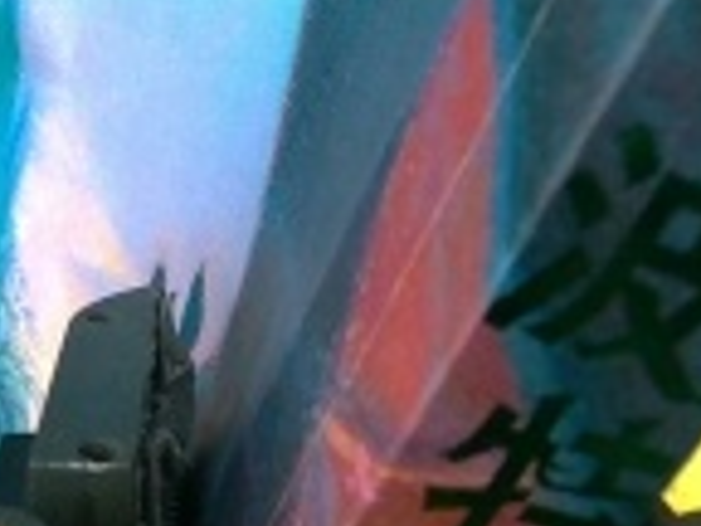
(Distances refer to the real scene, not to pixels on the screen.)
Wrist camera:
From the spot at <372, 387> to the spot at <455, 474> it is 7 mm.
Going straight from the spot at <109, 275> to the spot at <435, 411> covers 96 mm.
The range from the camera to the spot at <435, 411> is 56 mm.
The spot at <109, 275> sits 144 mm from the camera.
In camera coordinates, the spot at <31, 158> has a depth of 154 mm.
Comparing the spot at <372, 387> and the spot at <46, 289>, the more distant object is the spot at <46, 289>.
